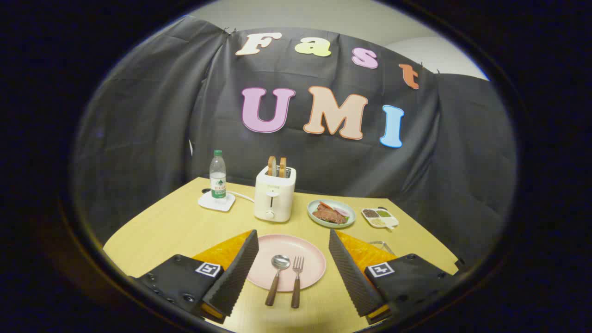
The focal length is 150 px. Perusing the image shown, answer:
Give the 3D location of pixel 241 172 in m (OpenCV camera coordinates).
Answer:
(-0.344, 0.000, 0.854)

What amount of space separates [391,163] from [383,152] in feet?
0.334

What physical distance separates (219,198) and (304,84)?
783mm

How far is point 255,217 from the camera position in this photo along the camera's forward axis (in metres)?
0.491

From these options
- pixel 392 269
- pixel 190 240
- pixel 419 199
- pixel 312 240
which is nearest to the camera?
pixel 392 269

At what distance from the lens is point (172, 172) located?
707 millimetres

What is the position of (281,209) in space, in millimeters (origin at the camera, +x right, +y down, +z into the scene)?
(-57, 134, 463)

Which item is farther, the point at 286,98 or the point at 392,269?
the point at 286,98

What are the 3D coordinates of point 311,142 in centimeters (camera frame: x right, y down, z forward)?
(6.4, -19.3, 83.2)

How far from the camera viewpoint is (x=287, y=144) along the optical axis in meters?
0.830

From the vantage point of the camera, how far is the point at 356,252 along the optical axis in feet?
0.312

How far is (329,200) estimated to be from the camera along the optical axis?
68.1 centimetres

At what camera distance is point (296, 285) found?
23.6 cm

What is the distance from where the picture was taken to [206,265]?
0.201ft

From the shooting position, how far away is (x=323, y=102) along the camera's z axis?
0.760 metres

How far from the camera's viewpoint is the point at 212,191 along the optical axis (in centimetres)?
48.4

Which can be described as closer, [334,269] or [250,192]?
[334,269]

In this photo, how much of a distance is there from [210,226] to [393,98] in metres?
1.217

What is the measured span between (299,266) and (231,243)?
0.930 ft

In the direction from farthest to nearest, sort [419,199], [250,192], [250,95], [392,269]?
[419,199] → [250,95] → [250,192] → [392,269]

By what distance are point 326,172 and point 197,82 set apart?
106.3cm

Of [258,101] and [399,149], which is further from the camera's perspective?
[399,149]

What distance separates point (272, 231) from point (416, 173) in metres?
1.026
